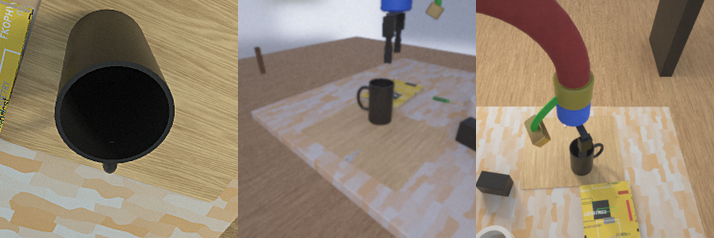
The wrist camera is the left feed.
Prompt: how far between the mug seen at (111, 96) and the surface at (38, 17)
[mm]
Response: Roughly 88 millimeters

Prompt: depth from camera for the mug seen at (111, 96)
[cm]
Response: Roughly 26.8 centimeters

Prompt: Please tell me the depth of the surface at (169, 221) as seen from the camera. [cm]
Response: Roughly 40.2 centimeters

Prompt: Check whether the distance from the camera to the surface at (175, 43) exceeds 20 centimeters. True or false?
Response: True

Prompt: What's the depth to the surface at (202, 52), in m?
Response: Roughly 0.286 meters

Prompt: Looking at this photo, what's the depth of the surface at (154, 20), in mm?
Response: Roughly 268 millimeters

